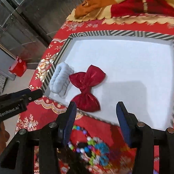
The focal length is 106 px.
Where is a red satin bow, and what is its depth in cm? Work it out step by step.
Location: (87, 87)
Edges: (82, 110), (89, 66)
Apparent size = √((89 - 82)² + (110 - 66)²) = 45 px
Real size ≈ 10.4 cm
Depth = focal length · real size / apparent size = 106 · 10.4 / 45 = 24.5 cm
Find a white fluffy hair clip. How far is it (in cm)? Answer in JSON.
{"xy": [60, 82], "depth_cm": 25.3}
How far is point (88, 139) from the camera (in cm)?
19.6
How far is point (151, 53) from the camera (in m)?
0.236
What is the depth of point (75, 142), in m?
0.207
